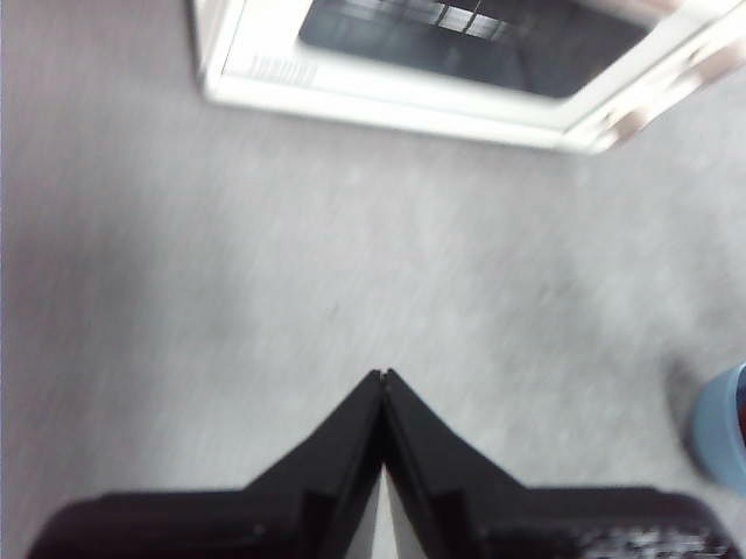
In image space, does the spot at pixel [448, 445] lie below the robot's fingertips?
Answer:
Yes.
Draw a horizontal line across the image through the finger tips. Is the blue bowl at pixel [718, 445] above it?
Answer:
No.
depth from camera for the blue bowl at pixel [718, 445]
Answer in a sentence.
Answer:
As far as I can tell, the blue bowl is 16.8 inches from the camera.
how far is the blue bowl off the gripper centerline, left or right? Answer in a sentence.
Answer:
The lateral move that lines the hand up with the blue bowl is 10.6 inches to the right.
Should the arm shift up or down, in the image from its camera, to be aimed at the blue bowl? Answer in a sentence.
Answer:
In the gripper's camera frame, the direction toward the blue bowl is down.
